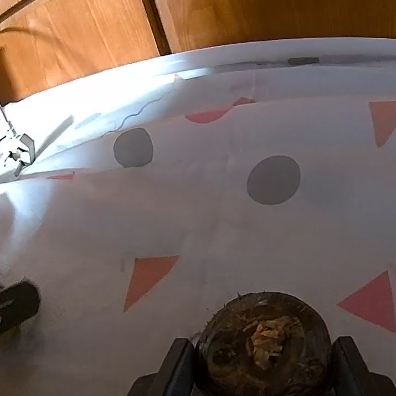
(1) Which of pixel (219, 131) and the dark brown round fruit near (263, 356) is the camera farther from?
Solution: pixel (219, 131)
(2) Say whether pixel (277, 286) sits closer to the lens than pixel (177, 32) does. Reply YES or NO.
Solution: YES
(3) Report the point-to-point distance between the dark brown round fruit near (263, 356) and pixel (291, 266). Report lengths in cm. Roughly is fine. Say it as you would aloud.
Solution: five centimetres
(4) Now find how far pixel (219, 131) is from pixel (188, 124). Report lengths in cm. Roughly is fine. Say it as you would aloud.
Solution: two centimetres
